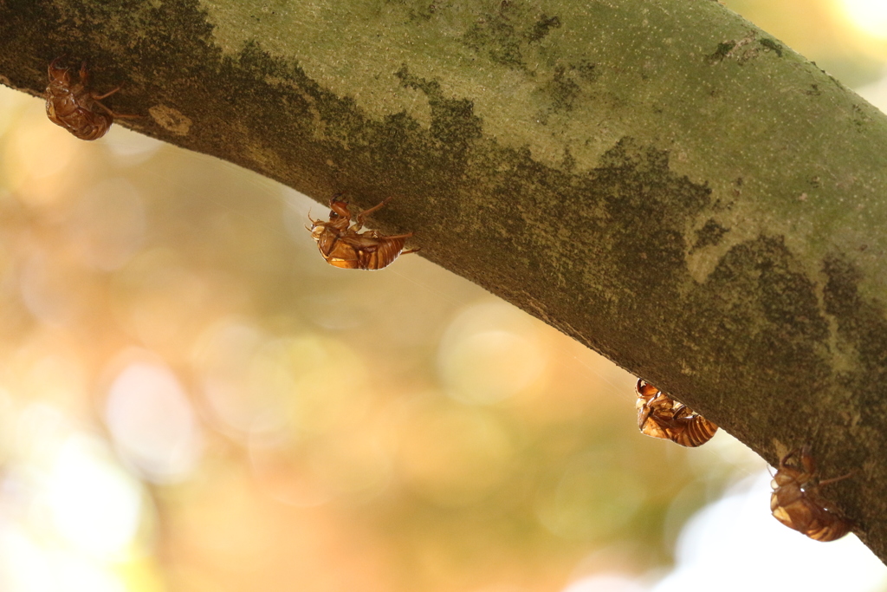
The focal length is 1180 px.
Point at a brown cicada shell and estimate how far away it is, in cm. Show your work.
Pixel: (355, 242)
Opposite edges: (311, 225), (414, 252)
Size in pixels = √((414 − 311)² + (252 − 225)²) = 106 px
Physical size ≈ 2.8 cm
Distance from the camera = focal length × physical size / size in pixels = 1180 × 2.8 / 106 = 31.2 cm
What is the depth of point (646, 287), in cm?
25.2
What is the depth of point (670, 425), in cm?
31.2
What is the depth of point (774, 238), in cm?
24.3
